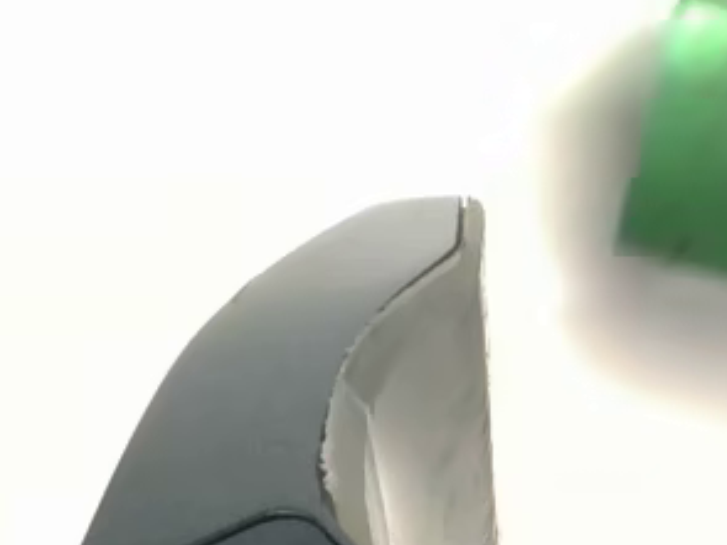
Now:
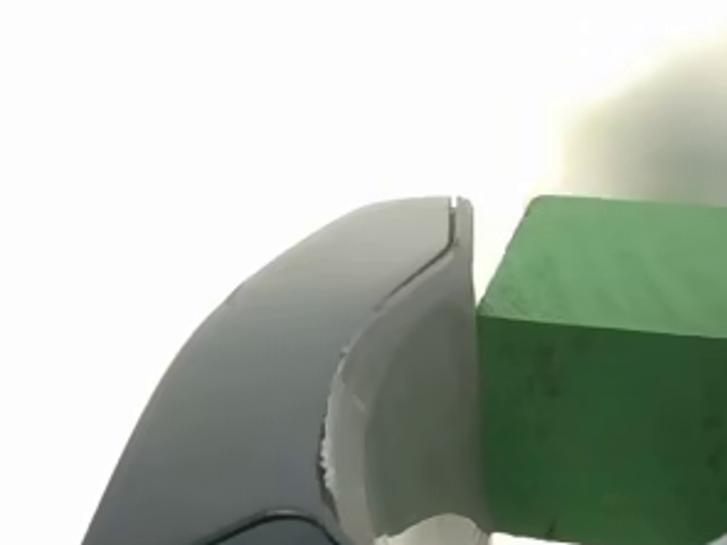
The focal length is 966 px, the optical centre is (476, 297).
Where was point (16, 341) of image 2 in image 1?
[60, 317]
